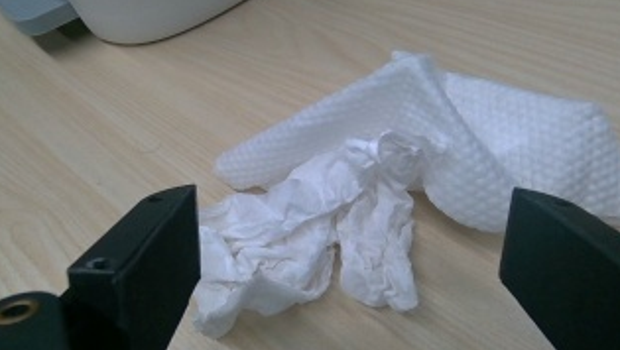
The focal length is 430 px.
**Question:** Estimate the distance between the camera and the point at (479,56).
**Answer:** Roughly 229 mm.

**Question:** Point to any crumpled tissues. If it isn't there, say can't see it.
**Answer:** (365,209)

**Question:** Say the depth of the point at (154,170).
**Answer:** Roughly 205 mm.

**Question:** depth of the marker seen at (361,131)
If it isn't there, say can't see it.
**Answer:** can't see it

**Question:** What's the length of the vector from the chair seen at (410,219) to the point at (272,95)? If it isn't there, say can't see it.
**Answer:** can't see it

